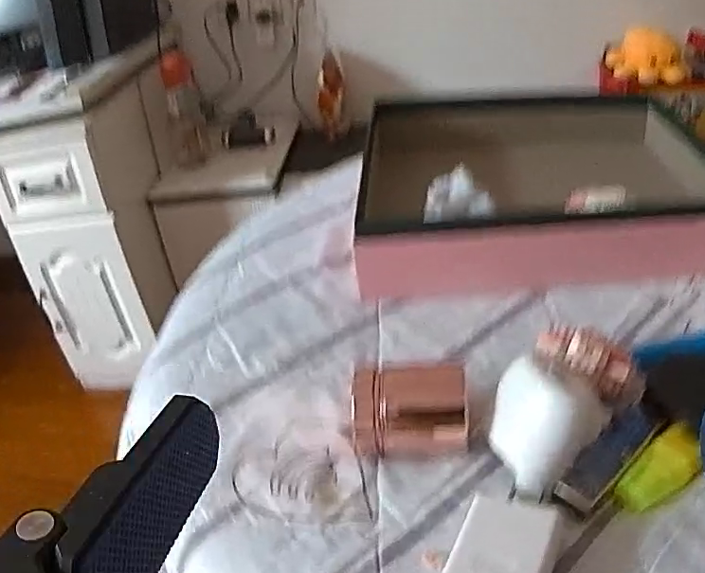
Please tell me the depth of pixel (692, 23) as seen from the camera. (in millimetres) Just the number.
1243
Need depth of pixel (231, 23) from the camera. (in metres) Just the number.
1.342
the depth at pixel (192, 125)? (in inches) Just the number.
48.7
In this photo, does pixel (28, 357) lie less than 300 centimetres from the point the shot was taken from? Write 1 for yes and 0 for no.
1
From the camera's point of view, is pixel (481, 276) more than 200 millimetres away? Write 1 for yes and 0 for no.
1
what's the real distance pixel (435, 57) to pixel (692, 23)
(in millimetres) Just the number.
712
